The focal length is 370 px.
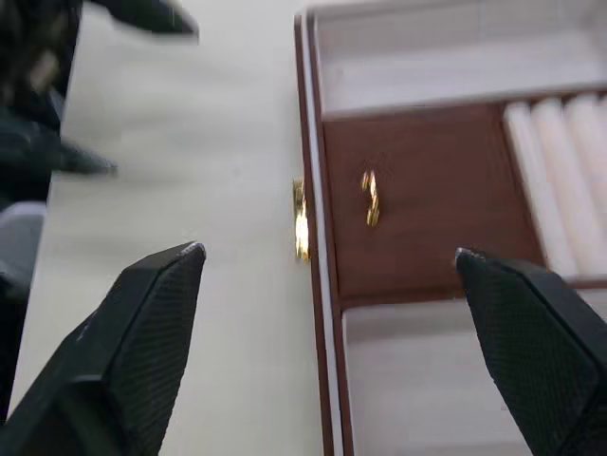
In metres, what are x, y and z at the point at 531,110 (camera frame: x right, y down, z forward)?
(0.106, -0.054, 0.166)

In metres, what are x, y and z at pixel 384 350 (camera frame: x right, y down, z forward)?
(0.036, 0.052, 0.157)

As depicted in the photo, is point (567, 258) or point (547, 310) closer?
point (547, 310)

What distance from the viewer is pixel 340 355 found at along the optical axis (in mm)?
142

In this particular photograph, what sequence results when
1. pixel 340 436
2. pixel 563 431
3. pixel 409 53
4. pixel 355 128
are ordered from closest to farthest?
1. pixel 563 431
2. pixel 340 436
3. pixel 355 128
4. pixel 409 53

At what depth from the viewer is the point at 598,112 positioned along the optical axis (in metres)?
0.16

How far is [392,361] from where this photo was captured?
15.4cm

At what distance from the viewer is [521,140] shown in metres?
0.16

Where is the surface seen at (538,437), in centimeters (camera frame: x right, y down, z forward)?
(4.4, 3.9, 6.8)

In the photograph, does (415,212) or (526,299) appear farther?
(415,212)

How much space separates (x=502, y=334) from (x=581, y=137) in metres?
0.13

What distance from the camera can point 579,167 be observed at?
153mm

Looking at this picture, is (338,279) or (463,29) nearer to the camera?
(338,279)

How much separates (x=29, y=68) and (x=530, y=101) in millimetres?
242

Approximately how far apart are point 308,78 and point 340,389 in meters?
0.14

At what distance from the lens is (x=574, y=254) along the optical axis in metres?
0.14

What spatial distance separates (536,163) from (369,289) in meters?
0.09

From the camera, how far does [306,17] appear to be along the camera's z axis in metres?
0.19

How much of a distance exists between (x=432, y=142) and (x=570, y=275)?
7.6cm

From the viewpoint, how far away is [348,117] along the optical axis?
0.559 feet

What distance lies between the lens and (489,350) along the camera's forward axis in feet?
0.28

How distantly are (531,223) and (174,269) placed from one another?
13.9 cm

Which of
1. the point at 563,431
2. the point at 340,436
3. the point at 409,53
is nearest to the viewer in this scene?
the point at 563,431
